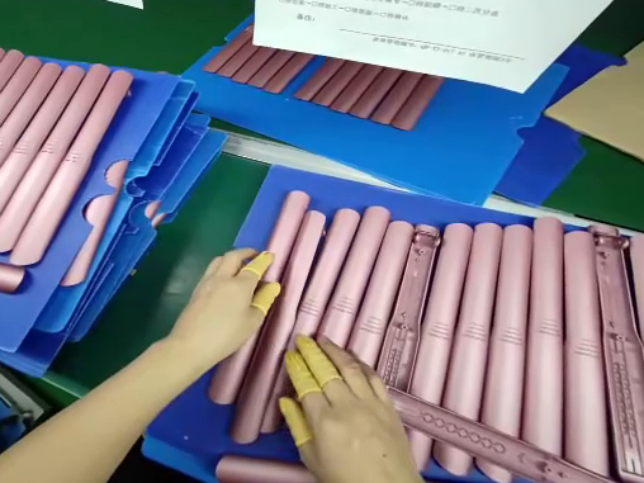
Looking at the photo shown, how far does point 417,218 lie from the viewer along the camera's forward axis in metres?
0.467

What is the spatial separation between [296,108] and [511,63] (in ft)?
1.342

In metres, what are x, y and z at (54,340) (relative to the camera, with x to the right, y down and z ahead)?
(-0.246, 0.122, 0.364)

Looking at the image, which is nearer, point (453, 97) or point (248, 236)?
point (248, 236)

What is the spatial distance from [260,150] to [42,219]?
0.987 ft

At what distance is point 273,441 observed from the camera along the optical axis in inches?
15.80

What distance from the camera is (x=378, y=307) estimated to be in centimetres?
43.5

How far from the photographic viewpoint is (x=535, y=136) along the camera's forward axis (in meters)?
0.580

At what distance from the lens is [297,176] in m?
0.471

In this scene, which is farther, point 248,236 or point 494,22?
point 248,236

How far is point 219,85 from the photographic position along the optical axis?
0.551 m

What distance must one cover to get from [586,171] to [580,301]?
0.241 m

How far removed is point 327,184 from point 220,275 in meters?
0.194

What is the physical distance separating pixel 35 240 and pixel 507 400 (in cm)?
44.8

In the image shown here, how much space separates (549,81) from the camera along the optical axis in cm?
60.5

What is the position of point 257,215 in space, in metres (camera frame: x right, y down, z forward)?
(-0.074, -0.039, 0.451)

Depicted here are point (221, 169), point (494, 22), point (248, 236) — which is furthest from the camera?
point (221, 169)

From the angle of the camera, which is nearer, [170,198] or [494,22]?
[494,22]

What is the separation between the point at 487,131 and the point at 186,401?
55.0cm

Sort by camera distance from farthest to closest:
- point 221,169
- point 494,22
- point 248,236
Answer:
point 221,169
point 248,236
point 494,22

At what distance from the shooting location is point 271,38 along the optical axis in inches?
7.74

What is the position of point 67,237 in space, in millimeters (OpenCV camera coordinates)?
(-231, 0, 335)

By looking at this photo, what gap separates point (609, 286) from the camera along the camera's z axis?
1.542 ft
